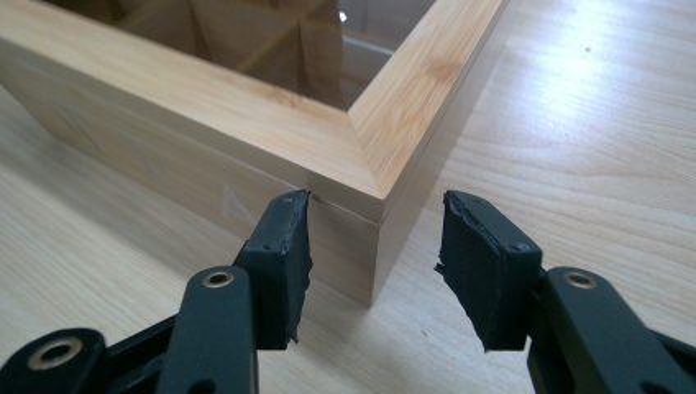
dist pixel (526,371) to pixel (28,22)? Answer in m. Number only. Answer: 0.239
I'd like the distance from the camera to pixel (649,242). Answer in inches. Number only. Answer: 6.9
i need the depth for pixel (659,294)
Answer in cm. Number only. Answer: 16.0
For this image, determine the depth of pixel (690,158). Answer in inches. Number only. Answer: 8.0
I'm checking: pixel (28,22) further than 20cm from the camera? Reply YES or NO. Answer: NO.
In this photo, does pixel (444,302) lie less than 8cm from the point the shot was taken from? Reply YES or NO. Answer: NO.
